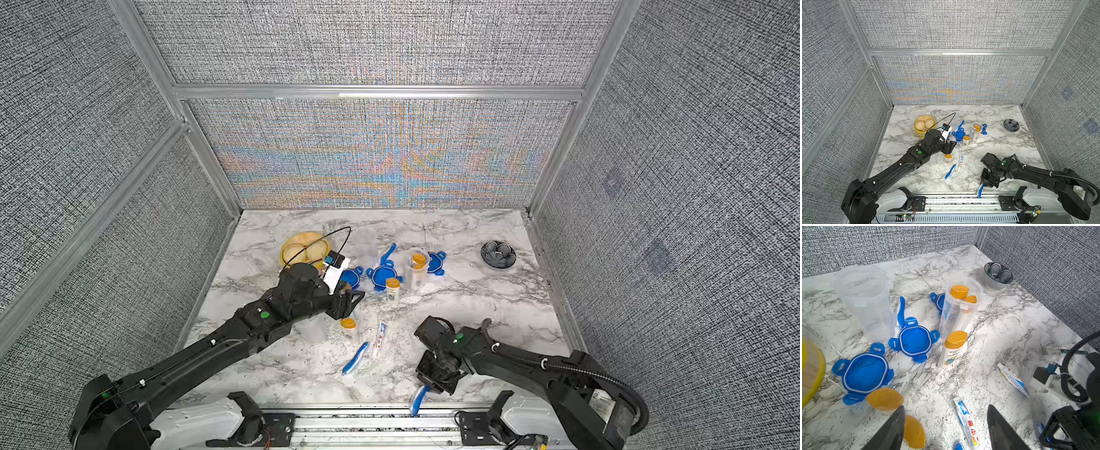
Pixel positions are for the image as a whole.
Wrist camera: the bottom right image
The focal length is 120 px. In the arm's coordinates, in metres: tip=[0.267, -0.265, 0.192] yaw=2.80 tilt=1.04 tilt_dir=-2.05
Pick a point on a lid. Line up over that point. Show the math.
Lid: at (865, 373)
Spot straight below the gripper: (923, 418)
Gap right in the image ≈ -0.127 m
Gap up in the image ≈ 0.075 m
Image right, in the arm's axes = (cos(yaw), sin(yaw)) = (cos(2.80), sin(2.80)) = (-0.942, 0.335)
Image up, in the arm's axes = (-sin(yaw), cos(yaw)) = (-0.335, -0.942)
Move = gap right × image right + gap up × image up = -0.127 × (-0.942, 0.335) + 0.075 × (-0.335, -0.942) = (0.095, -0.113) m
New position = tip + move = (0.267, -0.265) + (0.095, -0.113) = (0.362, -0.378) m
Length of the move = √(0.095² + (-0.113)²) = 0.148 m
Lined up already (within 0.02 m)? 0.148 ≥ 0.02, so no
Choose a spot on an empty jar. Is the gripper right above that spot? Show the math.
Empty jar: at (865, 303)
Spot straight below the gripper: (923, 418)
Gap right in the image ≈ -0.110 m
Gap up in the image ≈ 0.137 m
Image right, in the arm's axes = (cos(yaw), sin(yaw)) = (cos(2.80), sin(2.80)) = (-0.942, 0.335)
Image up, in the arm's axes = (-sin(yaw), cos(yaw)) = (-0.335, -0.942)
Move = gap right × image right + gap up × image up = -0.110 × (-0.942, 0.335) + 0.137 × (-0.335, -0.942) = (0.058, -0.166) m
New position = tip + move = (0.267, -0.265) + (0.058, -0.166) = (0.325, -0.431) m
Length of the move = √(0.058² + (-0.166)²) = 0.176 m
Lined up (within 0.02 m)? 0.176 ≥ 0.02, so no
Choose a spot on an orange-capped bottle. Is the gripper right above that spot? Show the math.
Orange-capped bottle: at (959, 291)
Spot straight below the gripper: (923, 418)
Gap right in the image ≈ 0.049 m
Gap up in the image ≈ 0.213 m
Image right, in the arm's axes = (cos(yaw), sin(yaw)) = (cos(2.80), sin(2.80)) = (-0.942, 0.335)
Image up, in the arm's axes = (-sin(yaw), cos(yaw)) = (-0.335, -0.942)
Move = gap right × image right + gap up × image up = 0.049 × (-0.942, 0.335) + 0.213 × (-0.335, -0.942) = (-0.118, -0.184) m
New position = tip + move = (0.267, -0.265) + (-0.118, -0.184) = (0.149, -0.449) m
Length of the move = √((-0.118)² + (-0.184)²) = 0.219 m
Lined up (within 0.02 m)? 0.219 ≥ 0.02, so no
